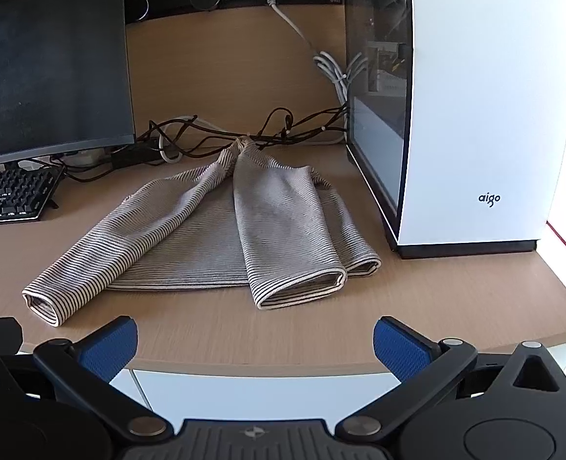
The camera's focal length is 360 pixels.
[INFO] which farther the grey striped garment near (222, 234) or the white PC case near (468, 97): The grey striped garment.
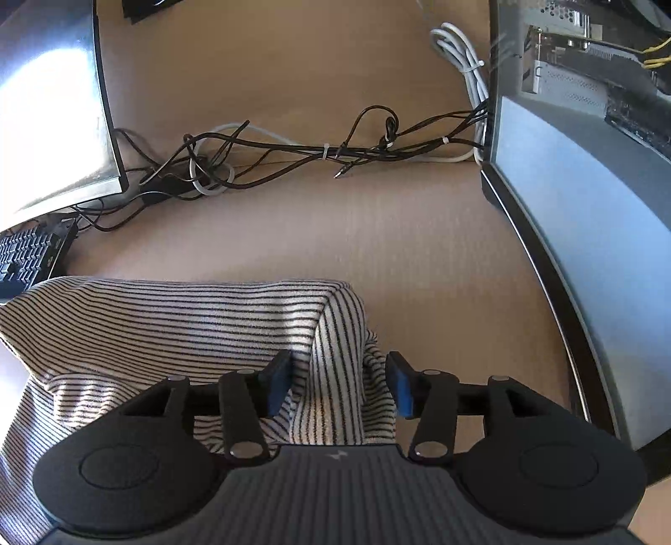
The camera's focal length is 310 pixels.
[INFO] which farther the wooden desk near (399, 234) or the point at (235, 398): The wooden desk near (399, 234).
